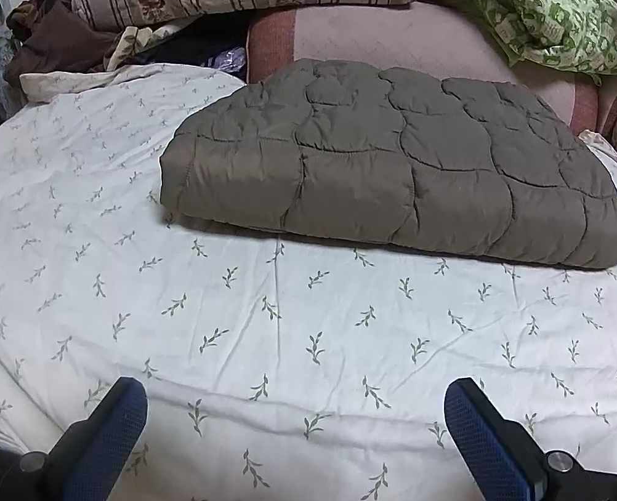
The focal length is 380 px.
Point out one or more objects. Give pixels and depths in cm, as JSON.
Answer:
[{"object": "leaf-print bedsheet", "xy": [300, 355], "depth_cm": 26.3}, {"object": "grey-brown quilted garment", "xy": [392, 176], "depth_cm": 31.5}, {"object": "pink bolster", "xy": [423, 47], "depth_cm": 65.2}]

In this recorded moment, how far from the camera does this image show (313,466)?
204mm

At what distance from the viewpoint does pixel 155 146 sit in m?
0.491

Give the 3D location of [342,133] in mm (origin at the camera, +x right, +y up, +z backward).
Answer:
(30, 105, -329)

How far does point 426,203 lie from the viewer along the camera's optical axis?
0.316 m

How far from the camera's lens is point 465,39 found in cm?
64.5

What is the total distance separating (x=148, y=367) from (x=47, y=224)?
0.244m

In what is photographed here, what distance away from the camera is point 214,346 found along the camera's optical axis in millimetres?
265

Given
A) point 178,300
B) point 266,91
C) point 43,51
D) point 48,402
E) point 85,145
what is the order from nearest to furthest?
point 48,402 < point 178,300 < point 266,91 < point 85,145 < point 43,51

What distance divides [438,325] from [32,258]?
39.2 centimetres

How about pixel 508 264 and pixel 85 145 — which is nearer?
pixel 508 264

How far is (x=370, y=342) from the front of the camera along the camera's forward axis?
0.273 m

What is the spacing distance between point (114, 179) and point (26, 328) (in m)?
0.233

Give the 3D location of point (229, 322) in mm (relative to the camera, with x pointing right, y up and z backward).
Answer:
(-60, -55, -283)

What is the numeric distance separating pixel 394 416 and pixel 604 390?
196 millimetres

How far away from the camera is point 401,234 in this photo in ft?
1.085

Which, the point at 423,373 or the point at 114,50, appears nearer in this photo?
the point at 423,373

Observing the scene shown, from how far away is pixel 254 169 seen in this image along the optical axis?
31.3cm
